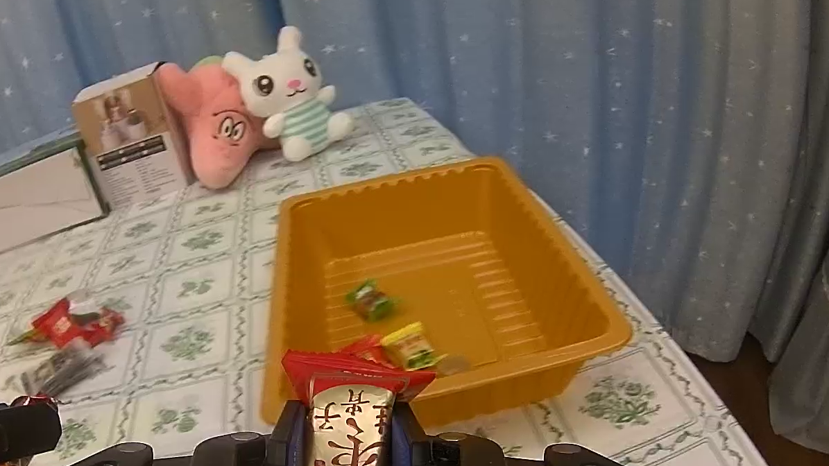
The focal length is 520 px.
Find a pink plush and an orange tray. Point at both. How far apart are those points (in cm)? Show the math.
Pink plush: at (222, 131), depth ≈ 69.4 cm
Orange tray: at (472, 259), depth ≈ 45.2 cm
Difference across the image ≈ 34.7 cm
Depth difference = 69.4 − 45.2 = 24.2 cm
Distance = √(difference across the image² + depth difference²) = √(34.7² + 24.2²) = 42.3 cm
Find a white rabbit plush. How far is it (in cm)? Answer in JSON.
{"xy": [279, 87], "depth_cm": 65.5}
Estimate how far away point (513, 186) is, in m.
0.416
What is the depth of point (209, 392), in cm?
38.7
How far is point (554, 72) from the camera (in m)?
0.836
